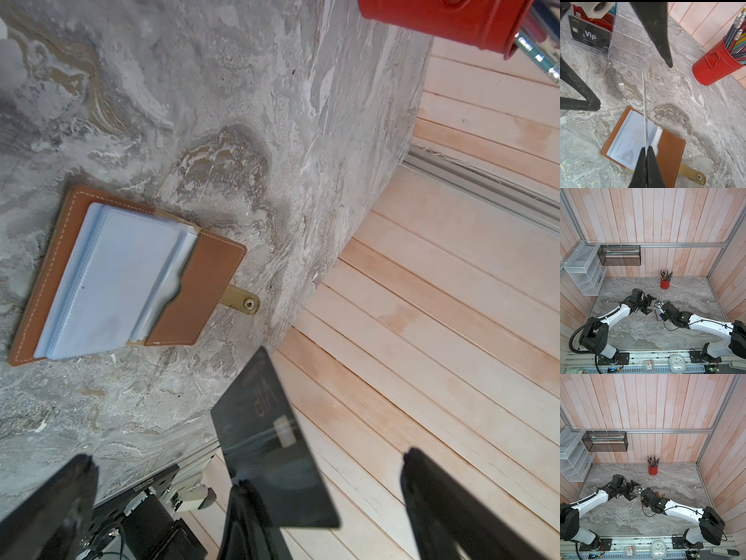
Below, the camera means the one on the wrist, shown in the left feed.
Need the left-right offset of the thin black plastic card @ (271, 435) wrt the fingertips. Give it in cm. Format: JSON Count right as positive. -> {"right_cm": 1.1}
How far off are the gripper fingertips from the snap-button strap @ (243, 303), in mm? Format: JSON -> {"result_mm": 233}
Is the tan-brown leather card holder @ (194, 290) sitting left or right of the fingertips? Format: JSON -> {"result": "left"}
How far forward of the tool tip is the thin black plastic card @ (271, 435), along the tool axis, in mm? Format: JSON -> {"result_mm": 19}
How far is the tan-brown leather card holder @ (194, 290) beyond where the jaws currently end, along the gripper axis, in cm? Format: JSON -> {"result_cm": 17.5}
